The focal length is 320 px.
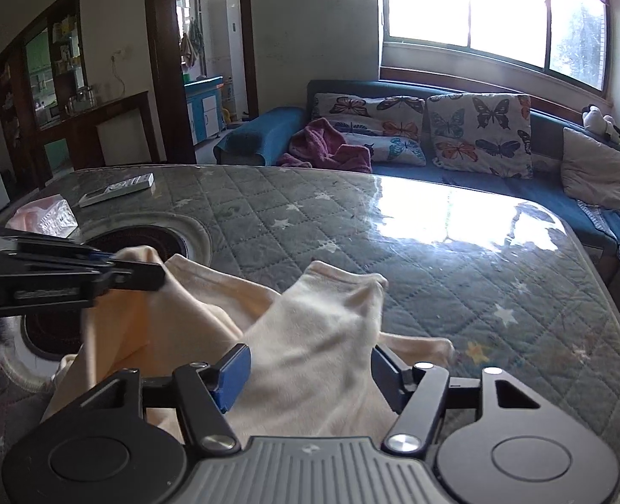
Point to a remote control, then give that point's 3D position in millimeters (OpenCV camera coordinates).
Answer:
(117, 188), at (-349, -121, 493)

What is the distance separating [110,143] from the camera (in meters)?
2.207

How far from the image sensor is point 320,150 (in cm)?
133.6

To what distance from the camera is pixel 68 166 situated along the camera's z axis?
9.298 feet

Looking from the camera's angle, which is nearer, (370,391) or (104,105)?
(370,391)

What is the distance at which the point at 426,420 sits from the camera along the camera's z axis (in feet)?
0.206

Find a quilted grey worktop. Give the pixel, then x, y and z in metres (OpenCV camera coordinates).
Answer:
(395, 243), at (0.093, -0.009, 0.337)

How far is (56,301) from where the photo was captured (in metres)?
0.110

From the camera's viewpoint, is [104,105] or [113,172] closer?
[113,172]

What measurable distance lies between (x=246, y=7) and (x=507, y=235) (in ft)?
6.636

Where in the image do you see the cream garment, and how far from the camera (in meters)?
(310, 332), 0.233 meters

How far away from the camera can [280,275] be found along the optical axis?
11.79 inches

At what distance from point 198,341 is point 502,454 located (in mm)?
186

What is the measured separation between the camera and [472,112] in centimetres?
139.6

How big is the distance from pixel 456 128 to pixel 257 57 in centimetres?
126.3

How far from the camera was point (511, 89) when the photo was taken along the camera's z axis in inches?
69.84

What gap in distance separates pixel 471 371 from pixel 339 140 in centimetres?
139.7

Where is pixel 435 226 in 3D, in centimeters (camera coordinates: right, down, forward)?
(15.3, -3.2, 36.7)

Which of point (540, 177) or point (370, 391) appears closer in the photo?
point (370, 391)

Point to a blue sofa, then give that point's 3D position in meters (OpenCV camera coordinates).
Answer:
(450, 177), at (0.653, -0.354, 1.346)

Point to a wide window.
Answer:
[493, 18]

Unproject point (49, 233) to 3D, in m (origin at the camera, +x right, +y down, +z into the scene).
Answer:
(-0.383, -0.035, 0.349)
